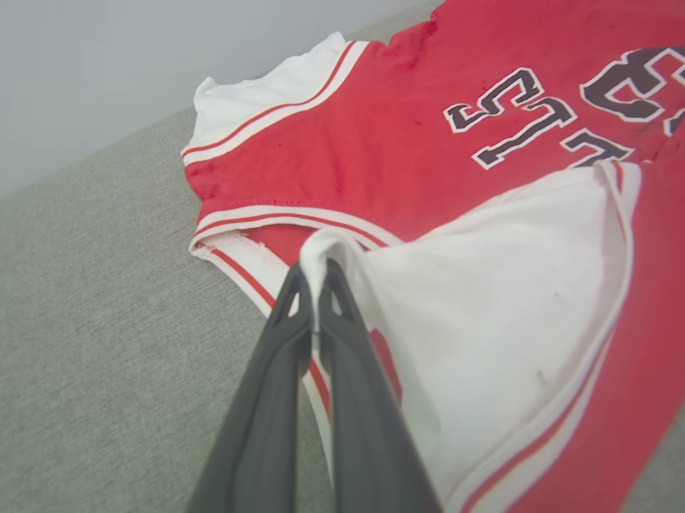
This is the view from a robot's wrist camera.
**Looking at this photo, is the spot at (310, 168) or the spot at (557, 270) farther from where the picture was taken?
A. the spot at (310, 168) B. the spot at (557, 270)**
A

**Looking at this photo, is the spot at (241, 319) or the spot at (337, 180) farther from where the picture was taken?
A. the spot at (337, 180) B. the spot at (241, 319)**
A

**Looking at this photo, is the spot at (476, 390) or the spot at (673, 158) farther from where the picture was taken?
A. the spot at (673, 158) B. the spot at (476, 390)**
A

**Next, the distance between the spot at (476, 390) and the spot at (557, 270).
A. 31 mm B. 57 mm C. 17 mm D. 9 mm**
B

